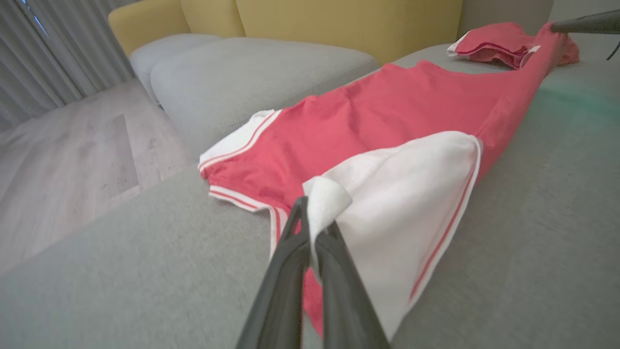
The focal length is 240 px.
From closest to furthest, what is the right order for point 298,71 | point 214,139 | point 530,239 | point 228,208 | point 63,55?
point 530,239 < point 228,208 < point 214,139 < point 298,71 < point 63,55

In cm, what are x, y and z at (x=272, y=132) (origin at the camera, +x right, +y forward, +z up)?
(-5.1, 32.3, 7.2)

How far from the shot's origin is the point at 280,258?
73mm

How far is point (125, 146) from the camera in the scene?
52.74 inches

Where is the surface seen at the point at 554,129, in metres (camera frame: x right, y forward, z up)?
(0.272, 0.251, 0.062)

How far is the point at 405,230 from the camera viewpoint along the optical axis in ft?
0.394

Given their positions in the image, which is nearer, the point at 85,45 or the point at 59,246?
the point at 59,246

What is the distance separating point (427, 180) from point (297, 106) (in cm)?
25.9

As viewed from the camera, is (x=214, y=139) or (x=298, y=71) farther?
(x=298, y=71)

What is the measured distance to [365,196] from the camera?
0.387 feet

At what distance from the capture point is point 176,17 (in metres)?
2.055

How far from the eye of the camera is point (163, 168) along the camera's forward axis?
107.7cm

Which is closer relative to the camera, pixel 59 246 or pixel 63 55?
pixel 59 246

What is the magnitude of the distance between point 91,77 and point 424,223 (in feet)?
12.066

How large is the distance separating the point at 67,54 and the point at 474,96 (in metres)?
3.651

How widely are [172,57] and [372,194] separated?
1355 millimetres

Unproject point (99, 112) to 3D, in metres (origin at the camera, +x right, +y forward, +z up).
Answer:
(-1.817, 1.963, 0.624)

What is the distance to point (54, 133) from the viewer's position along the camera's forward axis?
181.6 cm

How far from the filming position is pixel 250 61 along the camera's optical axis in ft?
2.442

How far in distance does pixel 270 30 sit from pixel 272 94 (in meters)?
0.812

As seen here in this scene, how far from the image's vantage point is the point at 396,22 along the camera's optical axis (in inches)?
25.52

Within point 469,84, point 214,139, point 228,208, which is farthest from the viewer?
point 214,139

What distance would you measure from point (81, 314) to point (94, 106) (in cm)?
279.9
